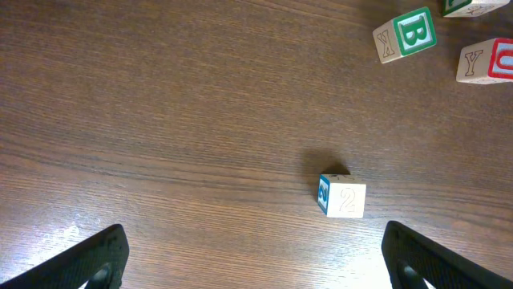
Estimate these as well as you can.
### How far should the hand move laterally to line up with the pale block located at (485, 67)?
Right: 18.4 centimeters

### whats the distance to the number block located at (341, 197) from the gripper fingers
13.5 centimeters

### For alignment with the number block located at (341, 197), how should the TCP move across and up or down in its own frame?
Right: 6.9 centimeters and down: 5.9 centimeters

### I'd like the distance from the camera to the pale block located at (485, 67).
20.7 centimeters

